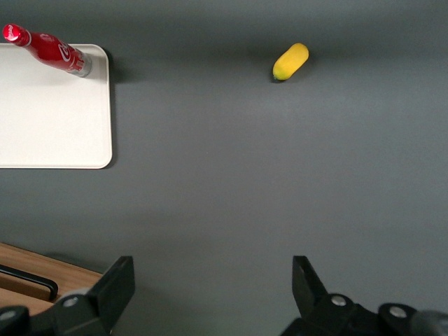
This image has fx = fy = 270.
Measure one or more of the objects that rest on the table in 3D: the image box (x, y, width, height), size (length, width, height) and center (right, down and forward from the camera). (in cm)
yellow mango: [273, 43, 36, 37], [7.9, 4.0, 4.9], [13.4, -21.7, 55.8] cm

